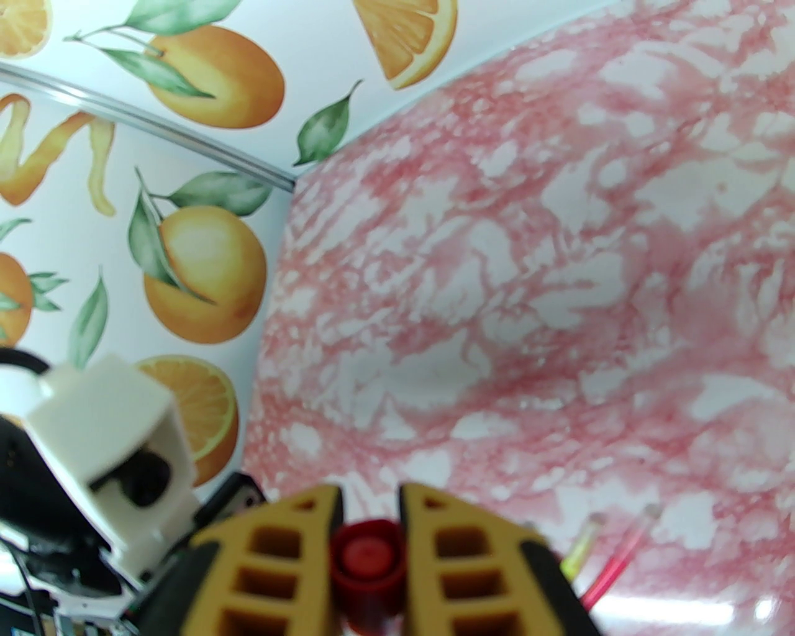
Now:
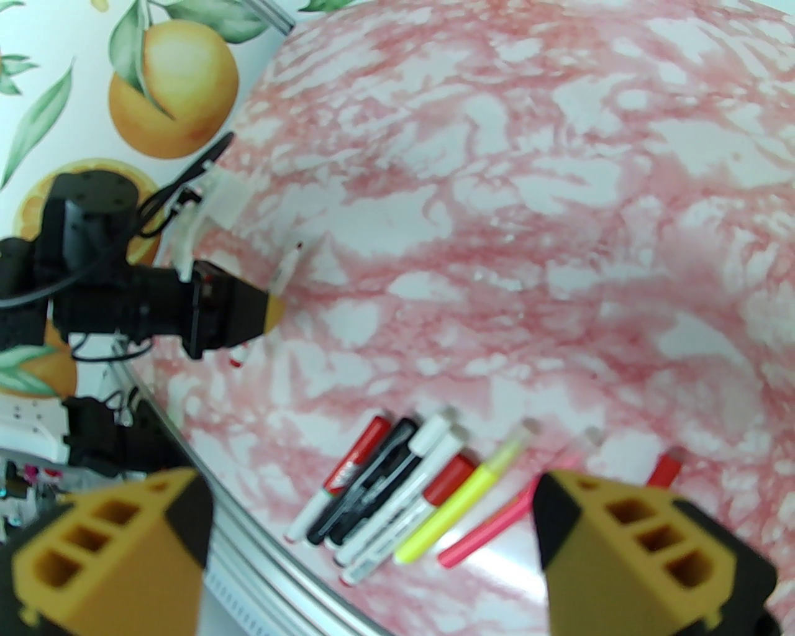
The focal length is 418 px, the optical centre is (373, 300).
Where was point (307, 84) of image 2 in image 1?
[326, 246]
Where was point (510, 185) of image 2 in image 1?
[529, 310]
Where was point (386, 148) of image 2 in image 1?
[414, 301]
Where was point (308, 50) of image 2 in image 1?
[316, 209]
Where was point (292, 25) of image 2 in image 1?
[293, 181]
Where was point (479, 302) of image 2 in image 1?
[530, 427]
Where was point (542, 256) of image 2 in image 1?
[573, 369]
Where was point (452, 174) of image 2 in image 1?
[477, 313]
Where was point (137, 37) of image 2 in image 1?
[153, 234]
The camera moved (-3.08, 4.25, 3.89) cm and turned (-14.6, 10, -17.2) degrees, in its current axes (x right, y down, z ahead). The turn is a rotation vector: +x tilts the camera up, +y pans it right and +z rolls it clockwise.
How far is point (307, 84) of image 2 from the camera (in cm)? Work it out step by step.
Same point in image 1: (326, 246)
Lens distortion: too large to triangulate
Estimated depth ≈ 54.0 cm
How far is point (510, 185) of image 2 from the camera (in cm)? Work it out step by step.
Same point in image 1: (529, 310)
Lens distortion: too large to triangulate
Estimated depth ≈ 30.6 cm
